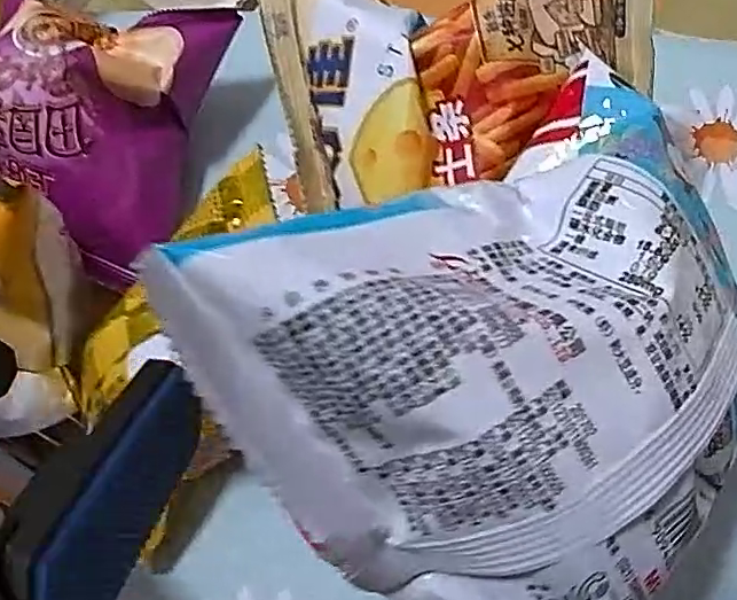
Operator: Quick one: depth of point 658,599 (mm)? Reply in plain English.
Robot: From the viewpoint of this photo, point 658,599 is 172 mm away.
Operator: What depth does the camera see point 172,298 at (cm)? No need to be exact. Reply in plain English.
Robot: The range from the camera to point 172,298 is 10 cm.
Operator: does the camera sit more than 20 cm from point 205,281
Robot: Nope.
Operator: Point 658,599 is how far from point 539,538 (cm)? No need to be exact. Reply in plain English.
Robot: The distance from point 539,538 to point 658,599 is 10 cm.
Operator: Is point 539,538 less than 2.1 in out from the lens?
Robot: Nope.
